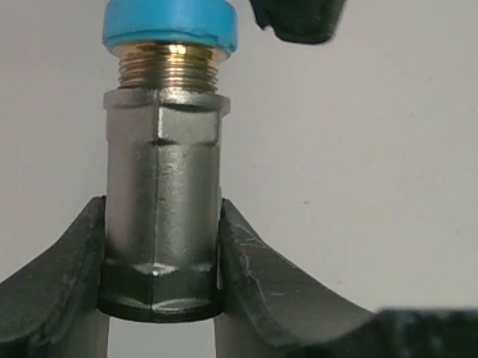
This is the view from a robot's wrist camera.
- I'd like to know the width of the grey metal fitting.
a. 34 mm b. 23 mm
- b. 23 mm
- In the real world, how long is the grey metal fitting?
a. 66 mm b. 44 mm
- b. 44 mm
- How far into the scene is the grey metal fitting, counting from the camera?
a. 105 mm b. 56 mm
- a. 105 mm
